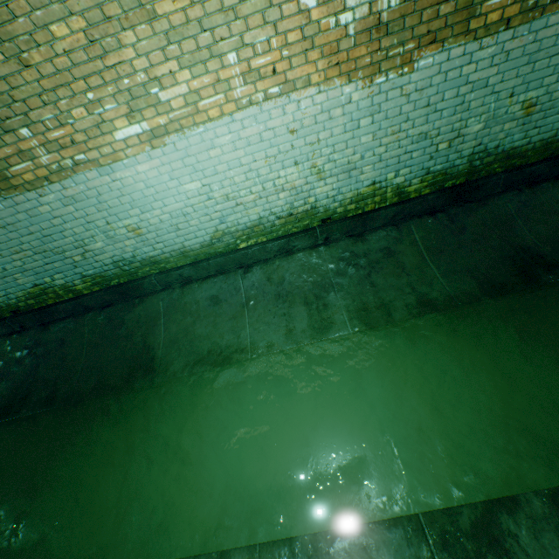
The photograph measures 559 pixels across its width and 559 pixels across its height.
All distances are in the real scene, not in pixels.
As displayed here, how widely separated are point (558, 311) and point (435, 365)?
1.45 metres

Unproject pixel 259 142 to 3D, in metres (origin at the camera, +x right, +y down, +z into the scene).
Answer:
(-0.22, -1.54, 3.15)

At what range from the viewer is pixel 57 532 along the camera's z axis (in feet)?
8.91

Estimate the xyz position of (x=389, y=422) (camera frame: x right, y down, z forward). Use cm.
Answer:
(103, 135, 264)

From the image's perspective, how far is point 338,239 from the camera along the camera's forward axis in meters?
4.00

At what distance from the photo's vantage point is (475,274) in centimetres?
338

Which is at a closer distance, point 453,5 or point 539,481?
point 539,481

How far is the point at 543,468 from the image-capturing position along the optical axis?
2145 millimetres

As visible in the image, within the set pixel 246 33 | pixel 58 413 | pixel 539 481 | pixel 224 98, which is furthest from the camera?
pixel 58 413

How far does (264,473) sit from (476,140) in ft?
14.5

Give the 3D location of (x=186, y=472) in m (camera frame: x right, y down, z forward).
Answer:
(-0.93, 1.93, 2.79)

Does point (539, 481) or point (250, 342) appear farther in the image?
point (250, 342)

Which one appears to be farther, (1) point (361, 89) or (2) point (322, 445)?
(1) point (361, 89)

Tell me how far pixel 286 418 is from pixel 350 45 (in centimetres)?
372

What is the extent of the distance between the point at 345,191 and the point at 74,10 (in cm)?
305

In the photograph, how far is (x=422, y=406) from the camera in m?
2.66

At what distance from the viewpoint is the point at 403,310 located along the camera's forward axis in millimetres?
3307

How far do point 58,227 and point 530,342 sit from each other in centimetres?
554

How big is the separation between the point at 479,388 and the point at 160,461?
10.7 ft

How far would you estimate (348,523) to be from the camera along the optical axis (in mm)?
2215

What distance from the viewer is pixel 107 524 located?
2.65 metres

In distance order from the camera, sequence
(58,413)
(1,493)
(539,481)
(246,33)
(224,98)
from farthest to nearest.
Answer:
(58,413), (1,493), (224,98), (246,33), (539,481)

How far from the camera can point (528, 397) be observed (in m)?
2.49
